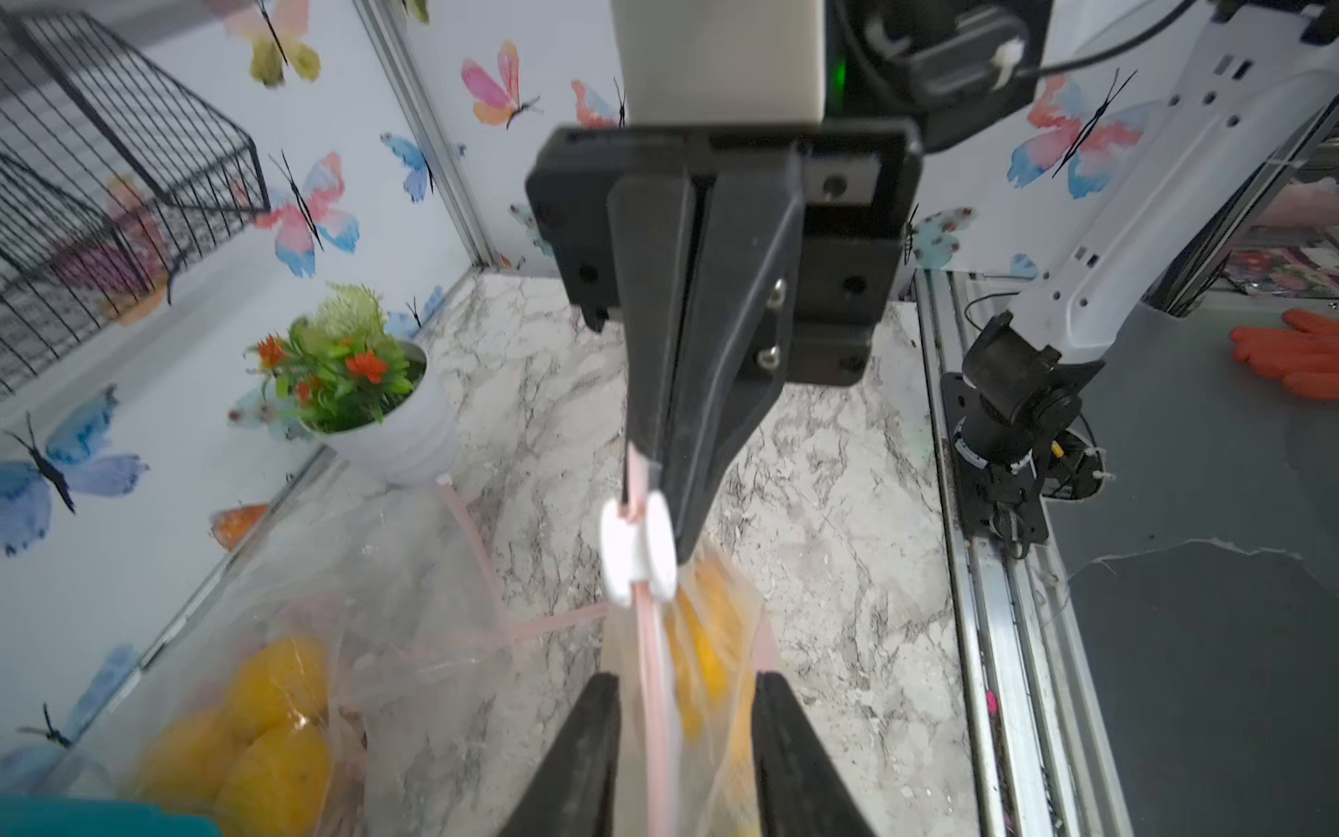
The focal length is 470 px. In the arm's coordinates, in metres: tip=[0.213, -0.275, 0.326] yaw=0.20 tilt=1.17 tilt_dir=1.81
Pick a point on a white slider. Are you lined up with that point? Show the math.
White slider: pixel (638, 550)
Going straight down, the gripper lands at: (718, 804)
Offset right in the picture: about -0.004 m
Offset up in the picture: about 0.016 m
Picture right, in the arm's axes = (cos(yaw), sin(yaw)) = (cos(0.20), sin(0.20)) = (0.980, 0.199)
Picture up, in the arm's axes = (-sin(yaw), cos(yaw)) = (-0.199, 0.980)
Move = offset right * picture right + offset up * picture up = -0.004 * (0.980, 0.199) + 0.016 * (-0.199, 0.980) = (-0.007, 0.015) m
Goal = tip + move = (0.213, -0.275) + (-0.007, 0.015) = (0.206, -0.260) m
Distance to move = sqrt((-0.007)^2 + 0.015^2) = 0.017 m
Lined up (within 0.02 m)? 0.017 < 0.02, so yes
